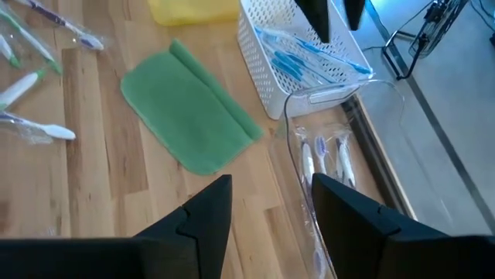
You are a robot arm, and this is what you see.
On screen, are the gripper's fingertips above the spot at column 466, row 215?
yes
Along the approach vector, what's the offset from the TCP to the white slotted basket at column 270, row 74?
22.6 cm
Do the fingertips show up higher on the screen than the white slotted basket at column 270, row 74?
no
